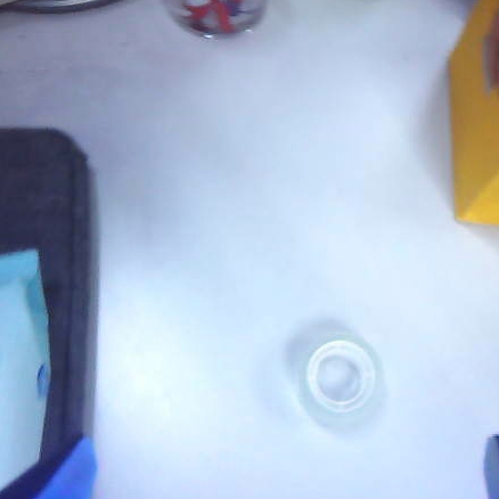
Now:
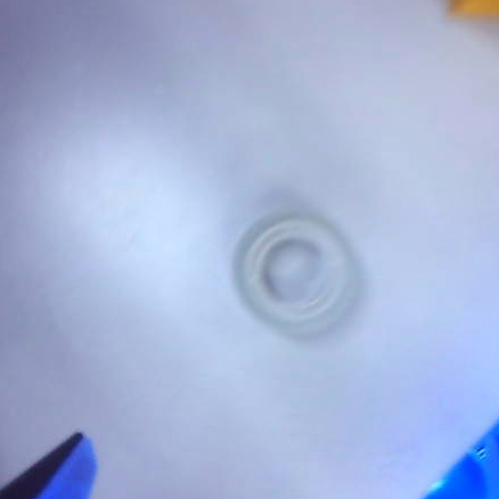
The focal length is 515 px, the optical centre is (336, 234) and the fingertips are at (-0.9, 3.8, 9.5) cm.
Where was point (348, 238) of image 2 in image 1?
[379, 357]
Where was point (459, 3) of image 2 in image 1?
[463, 212]
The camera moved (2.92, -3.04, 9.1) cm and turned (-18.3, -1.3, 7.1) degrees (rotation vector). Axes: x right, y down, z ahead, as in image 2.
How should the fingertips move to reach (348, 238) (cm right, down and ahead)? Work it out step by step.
In image 1: (379, 357)
Lens distortion: small
With the camera's turn undone = (379, 357) rotated by (18.3, 1.3, -7.1) degrees = (394, 184)
Parallax in y = 184 − 238 = -54 px
Pixels from centre = 184 − 234 = -50 px
Depth = (focal length × move down − pixels from centre × move ahead) ÷ parallax = (515 × (-3.04) − (-50) × 9.1) ÷ (-54) = (-1565.6 − (-455)) ÷ (-54) = -1110.6 ÷ (-54) = 20.6 cm
Right of the camera = (x − centre x) × depth ÷ focal length = (348 − 336) × 20.6 ÷ 515 = 0.5 cm
Down from the camera = (y − centre y) × depth ÷ focal length = (238 − 234) × 20.6 ÷ 515 = 0.2 cm
Offset = (right, down, depth) − fingertips = (0.5, 0.2, 20.6) − (-0.9, 3.8, 9.5) = (1.4, -3.6, 11.1) cm
If I closed now, would that point be between the fingertips? no
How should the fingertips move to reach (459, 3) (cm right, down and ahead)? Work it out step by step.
In image 1: (463, 212)
Lens distortion: small, but the point shifts too little to triangulate reliably
Depth ≈ 22.4 cm
Right of the camera = (x − centre x) × depth ÷ focal length = (459 − 336) × 22.4 ÷ 515 = 5.3 cm
Down from the camera = (y − centre y) × depth ÷ focal length = (3 − 234) × 22.4 ÷ 515 = -10.0 cm
Offset = (right, down, depth) − fingertips = (5.3, -10.0, 22.4) − (-0.9, 3.8, 9.5) = (6.2, -13.8, 12.9) cm
If I closed now, would that point be between the fingertips? no
